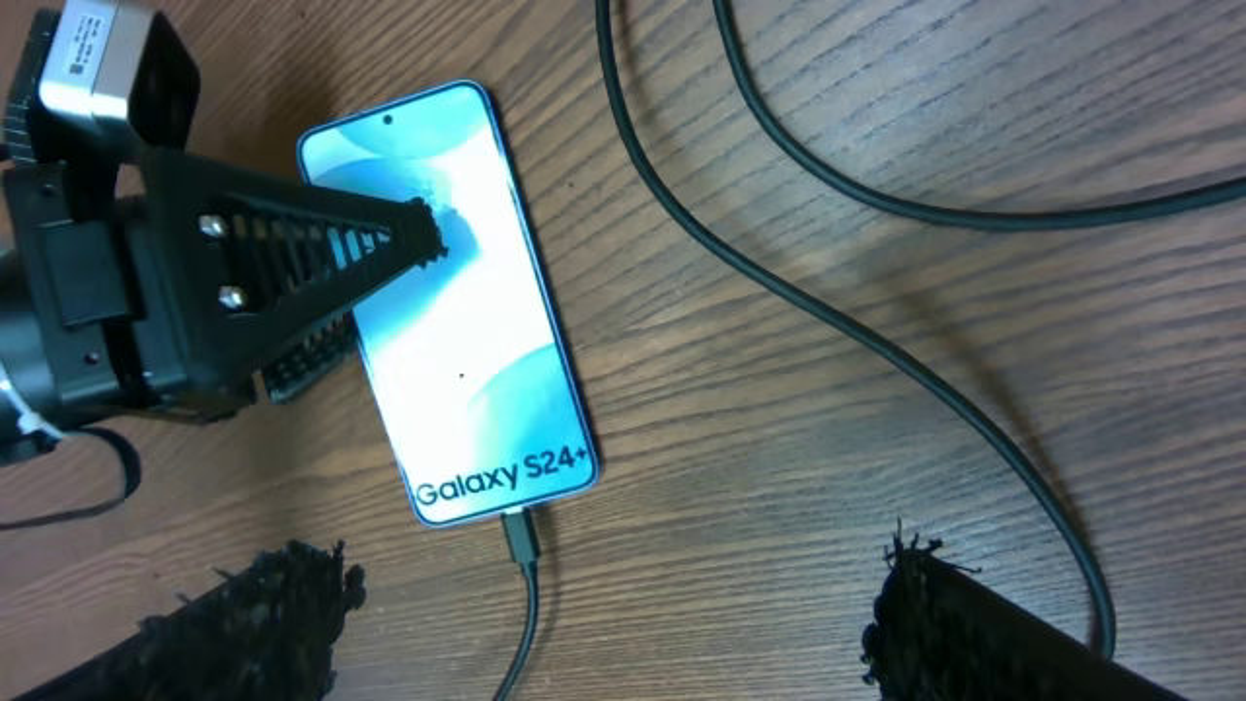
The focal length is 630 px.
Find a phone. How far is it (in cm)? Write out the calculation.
Location: (460, 339)
Opposite edges: (386, 105), (517, 507)
Size in pixels = √((517 - 386)² + (507 - 105)²) = 423 px
Actual size ≈ 16.3 cm
Distance from the camera = focal length · actual size / size in pixels = 630 · 16.3 / 423 = 24.3 cm
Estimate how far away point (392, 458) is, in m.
0.297
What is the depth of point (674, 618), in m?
0.252
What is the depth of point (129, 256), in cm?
16.9
